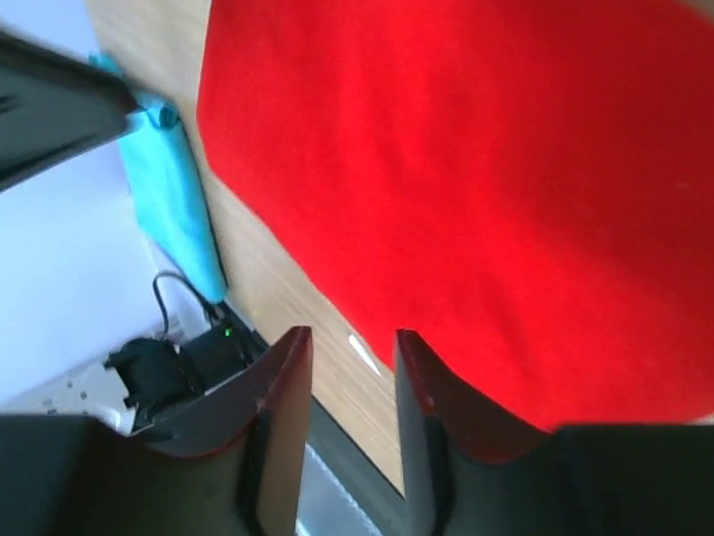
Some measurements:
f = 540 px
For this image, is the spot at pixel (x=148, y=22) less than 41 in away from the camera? yep
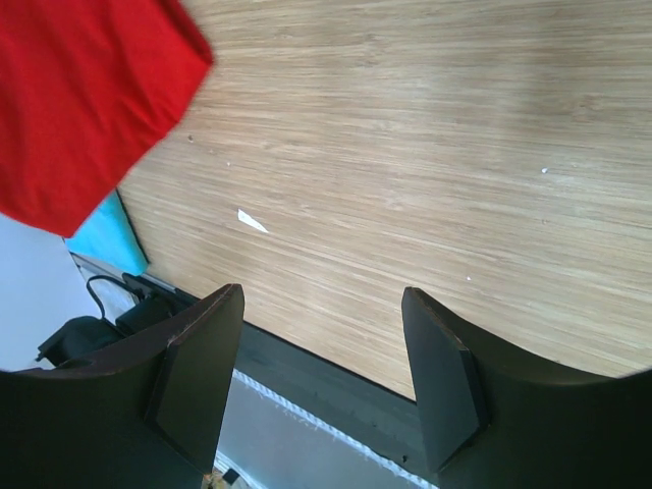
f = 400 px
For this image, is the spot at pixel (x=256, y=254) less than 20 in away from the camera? yep
